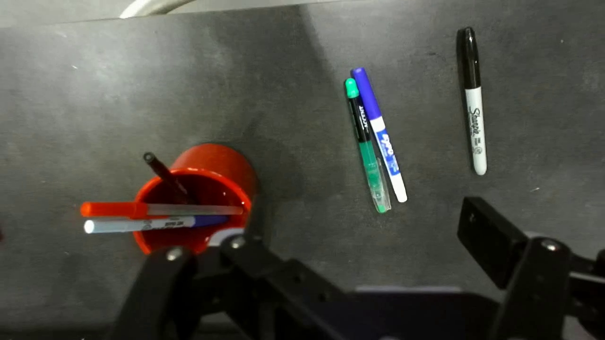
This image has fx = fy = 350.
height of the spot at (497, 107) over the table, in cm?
0.0 cm

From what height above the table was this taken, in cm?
30.7 cm

